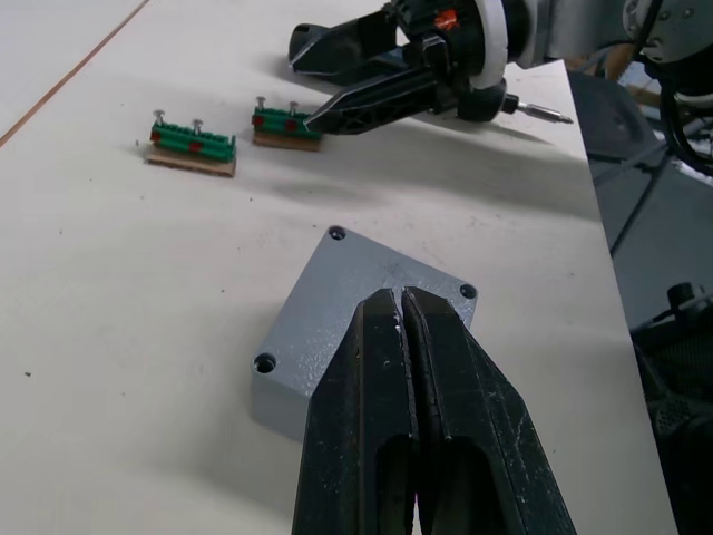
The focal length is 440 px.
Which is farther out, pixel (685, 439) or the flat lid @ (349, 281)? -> Pixel (685, 439) is farther.
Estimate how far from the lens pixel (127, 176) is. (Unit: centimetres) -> Maybe 25.8 centimetres.
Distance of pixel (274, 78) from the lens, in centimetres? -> That's 34.0 centimetres.
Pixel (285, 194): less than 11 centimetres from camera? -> No
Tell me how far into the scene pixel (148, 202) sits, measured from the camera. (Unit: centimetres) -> About 25.0 centimetres.
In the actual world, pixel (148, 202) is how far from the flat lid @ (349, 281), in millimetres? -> They're about 143 millimetres apart.
